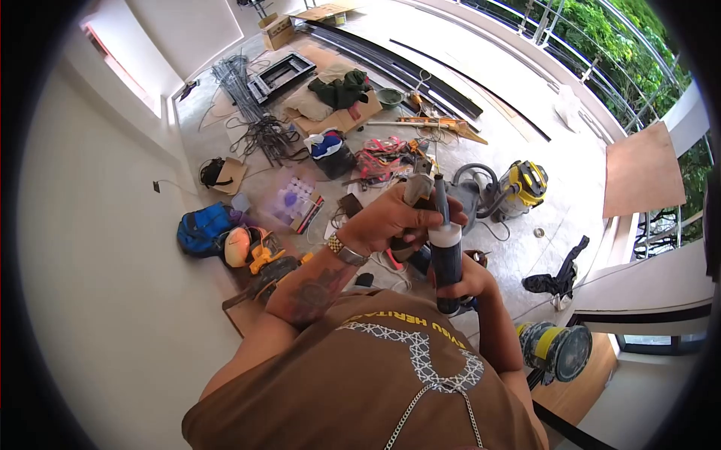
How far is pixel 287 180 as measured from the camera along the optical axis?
1.39 meters

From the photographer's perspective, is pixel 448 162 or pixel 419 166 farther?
pixel 448 162

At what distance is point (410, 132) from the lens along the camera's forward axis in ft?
5.62

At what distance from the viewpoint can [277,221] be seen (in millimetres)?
1489

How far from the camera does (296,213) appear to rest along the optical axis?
4.424 feet

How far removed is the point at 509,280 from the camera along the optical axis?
1399mm

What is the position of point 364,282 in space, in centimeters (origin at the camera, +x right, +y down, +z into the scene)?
(-3.4, 37.5, 144.0)

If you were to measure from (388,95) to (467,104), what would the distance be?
29.54 inches

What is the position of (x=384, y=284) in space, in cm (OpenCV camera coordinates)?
(9.0, 39.1, 144.4)

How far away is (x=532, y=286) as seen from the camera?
4.339 ft

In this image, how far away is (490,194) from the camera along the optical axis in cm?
145.3

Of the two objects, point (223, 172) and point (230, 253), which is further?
point (223, 172)

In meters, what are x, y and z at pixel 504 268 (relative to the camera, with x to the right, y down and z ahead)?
(0.961, 0.325, 1.430)

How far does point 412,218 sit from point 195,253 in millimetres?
1508

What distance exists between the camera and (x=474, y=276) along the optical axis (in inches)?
13.62

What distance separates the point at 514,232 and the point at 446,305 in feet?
4.79

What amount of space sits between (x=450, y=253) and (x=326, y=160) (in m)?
1.40

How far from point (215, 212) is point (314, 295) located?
1.61 m

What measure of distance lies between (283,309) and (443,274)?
262mm

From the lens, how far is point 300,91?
1427 millimetres

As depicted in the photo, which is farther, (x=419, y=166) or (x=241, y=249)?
(x=241, y=249)

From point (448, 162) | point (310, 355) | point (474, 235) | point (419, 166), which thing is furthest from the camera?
point (448, 162)

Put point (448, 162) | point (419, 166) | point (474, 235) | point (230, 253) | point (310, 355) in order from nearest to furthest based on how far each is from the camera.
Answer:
point (310, 355), point (419, 166), point (230, 253), point (474, 235), point (448, 162)
